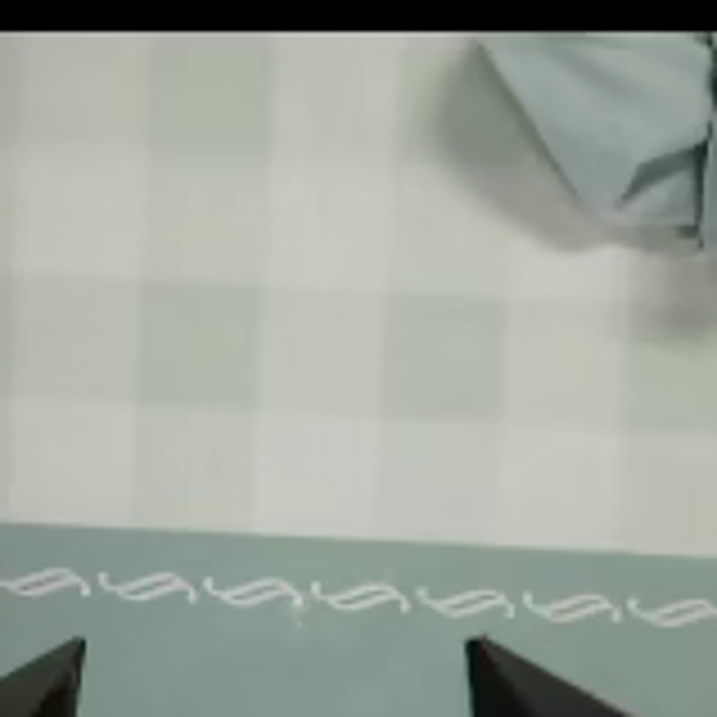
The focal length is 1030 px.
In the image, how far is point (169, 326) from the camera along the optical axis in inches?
13.09

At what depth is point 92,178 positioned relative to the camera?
333 millimetres

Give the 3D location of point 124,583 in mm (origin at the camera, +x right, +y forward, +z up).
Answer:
(-76, 327, -73)

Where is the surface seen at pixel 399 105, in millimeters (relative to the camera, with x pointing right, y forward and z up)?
(12, 345, 81)

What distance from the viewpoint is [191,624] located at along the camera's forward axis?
328 millimetres

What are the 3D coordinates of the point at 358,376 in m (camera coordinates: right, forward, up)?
(0.000, 0.338, -0.006)

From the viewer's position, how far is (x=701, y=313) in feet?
1.158

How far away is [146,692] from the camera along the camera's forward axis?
325 mm

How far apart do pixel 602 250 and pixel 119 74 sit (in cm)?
16.5

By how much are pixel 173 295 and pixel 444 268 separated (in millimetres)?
88

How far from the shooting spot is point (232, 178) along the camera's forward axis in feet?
1.109

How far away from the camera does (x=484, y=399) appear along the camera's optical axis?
34.2cm

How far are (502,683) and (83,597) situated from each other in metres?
0.192

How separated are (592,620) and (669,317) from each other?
0.102m

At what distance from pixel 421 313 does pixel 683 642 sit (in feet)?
0.455

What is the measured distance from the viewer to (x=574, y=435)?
0.345 metres

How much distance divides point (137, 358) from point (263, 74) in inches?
3.90

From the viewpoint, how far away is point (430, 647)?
0.336 m
